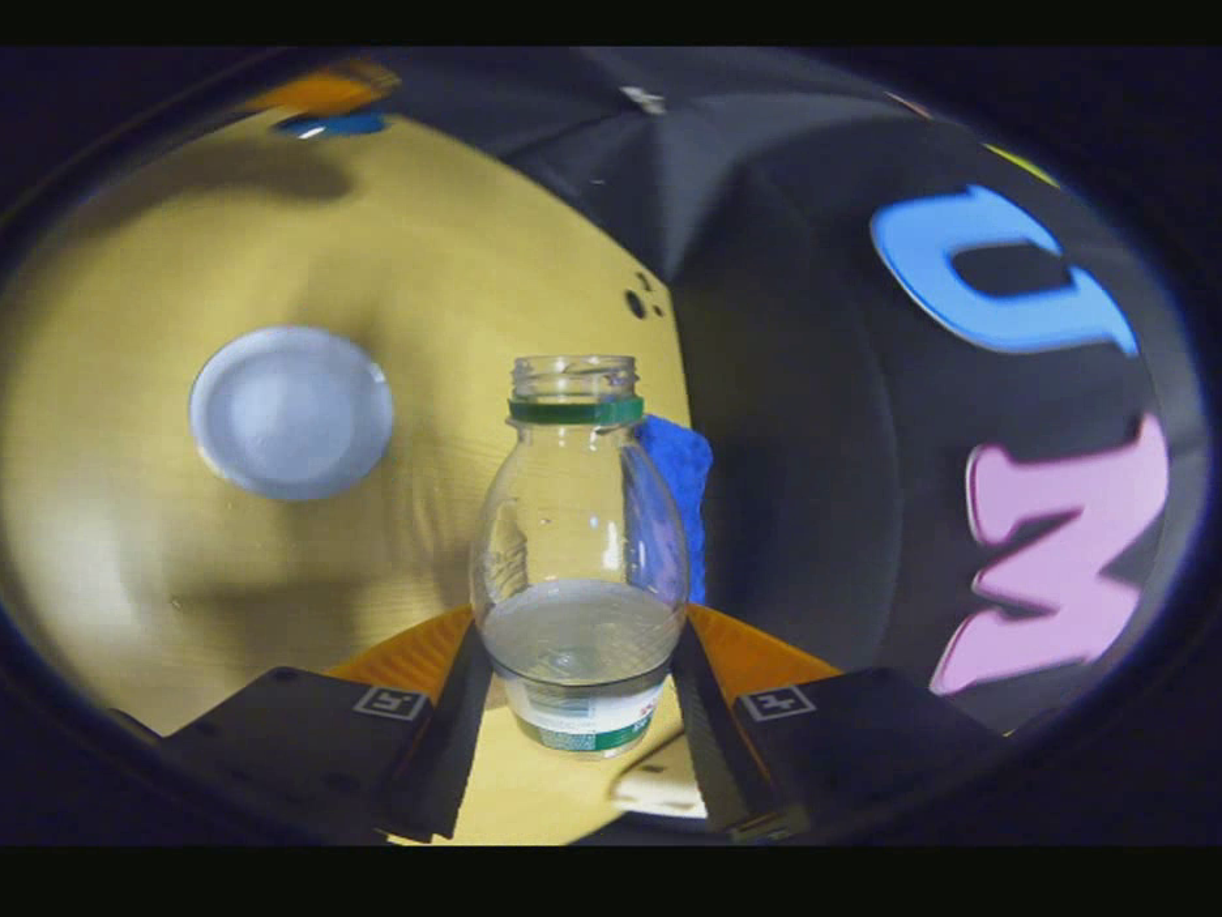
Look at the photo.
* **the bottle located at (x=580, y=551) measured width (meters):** 0.056
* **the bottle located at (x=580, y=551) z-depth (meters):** 0.099
